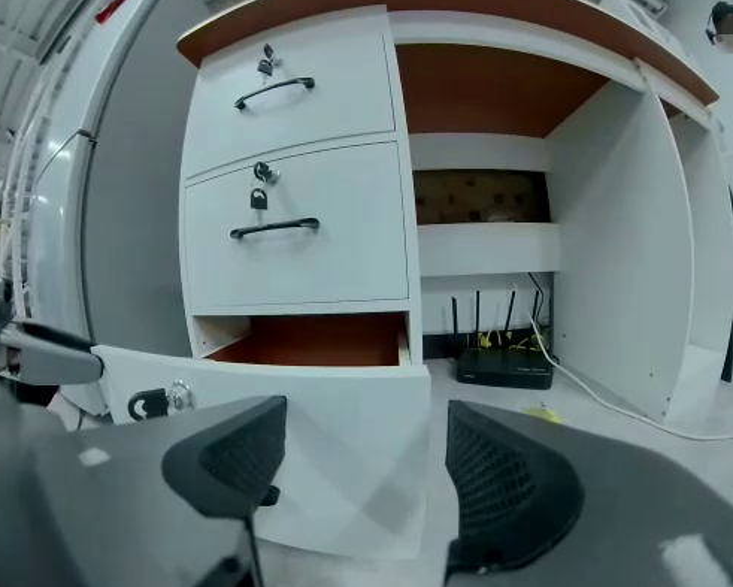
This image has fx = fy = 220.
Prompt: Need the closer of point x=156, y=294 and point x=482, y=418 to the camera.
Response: point x=482, y=418

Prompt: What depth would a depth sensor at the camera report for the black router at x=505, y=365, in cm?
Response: 52.7

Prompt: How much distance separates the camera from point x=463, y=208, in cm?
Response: 71.6

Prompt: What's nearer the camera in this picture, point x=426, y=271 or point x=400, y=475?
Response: point x=400, y=475

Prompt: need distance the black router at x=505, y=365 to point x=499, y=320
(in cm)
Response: 19.8

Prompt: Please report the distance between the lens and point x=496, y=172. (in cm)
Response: 68.1

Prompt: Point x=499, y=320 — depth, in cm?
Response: 68.2

